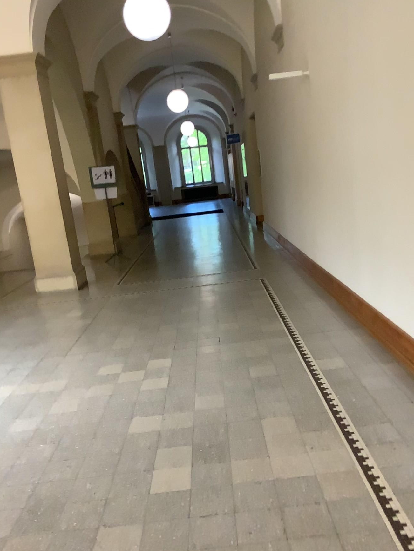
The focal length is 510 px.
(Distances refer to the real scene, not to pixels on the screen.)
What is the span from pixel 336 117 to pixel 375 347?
206cm

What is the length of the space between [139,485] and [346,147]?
10.4 ft

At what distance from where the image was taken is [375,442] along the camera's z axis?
2586 millimetres

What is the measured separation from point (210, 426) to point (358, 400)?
3.01 feet

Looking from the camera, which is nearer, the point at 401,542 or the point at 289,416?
the point at 401,542

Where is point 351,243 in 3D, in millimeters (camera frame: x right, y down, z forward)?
(1281, -287, 4468)

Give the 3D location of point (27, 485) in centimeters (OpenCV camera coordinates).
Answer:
(-92, 108, 259)

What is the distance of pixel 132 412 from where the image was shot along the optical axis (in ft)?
10.8

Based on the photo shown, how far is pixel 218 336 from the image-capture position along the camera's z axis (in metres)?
4.58

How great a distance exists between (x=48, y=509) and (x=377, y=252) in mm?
2806

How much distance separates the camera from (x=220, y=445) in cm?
276

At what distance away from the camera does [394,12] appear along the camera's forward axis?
3.07 meters

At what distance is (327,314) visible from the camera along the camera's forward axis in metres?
4.82

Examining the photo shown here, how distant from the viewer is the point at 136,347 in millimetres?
4482

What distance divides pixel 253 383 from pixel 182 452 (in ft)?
3.03

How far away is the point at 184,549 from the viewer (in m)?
2.02

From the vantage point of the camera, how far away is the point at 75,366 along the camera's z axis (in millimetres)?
4179

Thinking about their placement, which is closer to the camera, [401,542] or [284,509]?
[401,542]

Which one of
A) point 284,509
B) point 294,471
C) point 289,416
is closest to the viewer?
point 284,509

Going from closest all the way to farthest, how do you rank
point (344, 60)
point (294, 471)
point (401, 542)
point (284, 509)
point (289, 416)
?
point (401, 542)
point (284, 509)
point (294, 471)
point (289, 416)
point (344, 60)

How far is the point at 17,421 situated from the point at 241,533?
1877mm

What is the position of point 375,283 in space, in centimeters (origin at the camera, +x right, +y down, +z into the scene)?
(133, 6, 398)
